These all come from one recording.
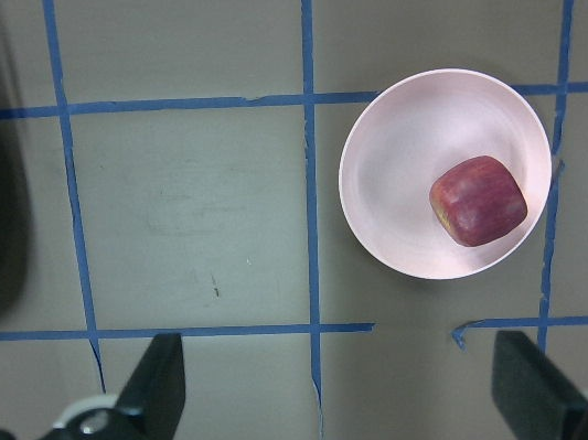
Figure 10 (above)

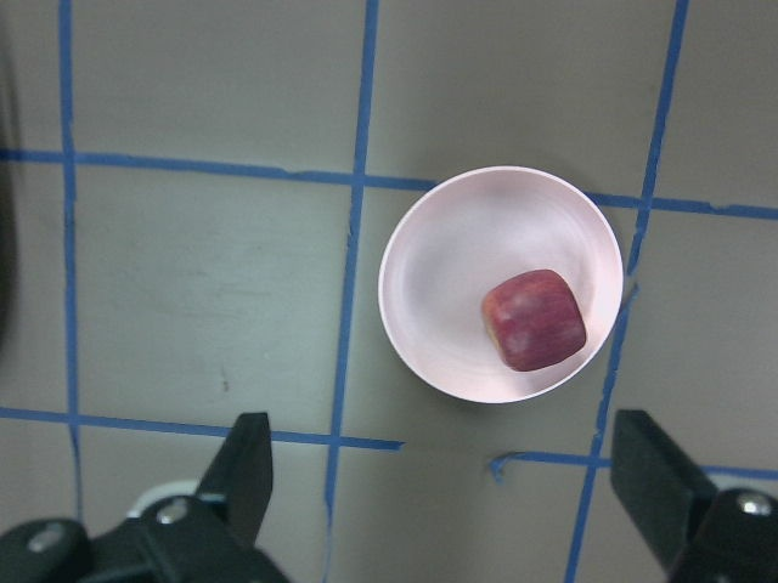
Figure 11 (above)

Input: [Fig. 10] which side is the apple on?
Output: right
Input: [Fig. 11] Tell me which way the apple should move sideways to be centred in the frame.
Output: left
